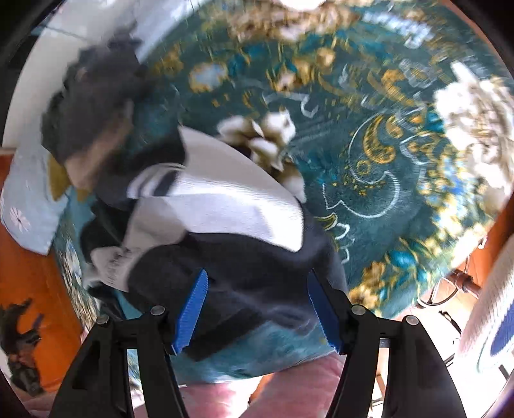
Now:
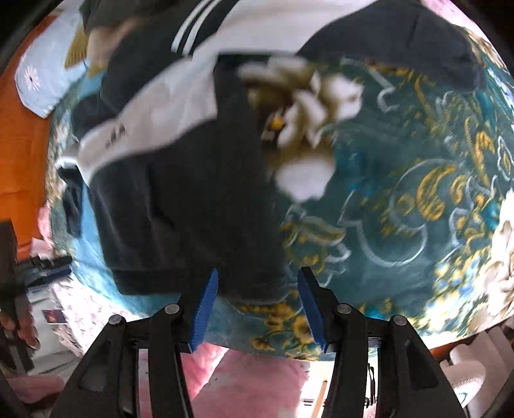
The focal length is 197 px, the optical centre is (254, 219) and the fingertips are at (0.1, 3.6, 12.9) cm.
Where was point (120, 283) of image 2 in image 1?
[191, 353]
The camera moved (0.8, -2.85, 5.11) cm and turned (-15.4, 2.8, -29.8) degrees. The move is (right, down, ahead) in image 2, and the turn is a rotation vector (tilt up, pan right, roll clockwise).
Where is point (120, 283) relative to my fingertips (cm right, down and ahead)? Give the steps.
Same point in image 1: (191, 353)
Lens distortion: too large to triangulate
Depth by eye ≈ 22.0 cm
Right of the camera ≈ -19.0 cm
Down from the camera ≈ 9.1 cm
From the fingertips = (right, down, depth) - fingertips = (-19.0, 9.1, 22.0) - (0.1, 3.6, 12.9) = (-19.1, 5.5, 9.1) cm
Between the fingers? no
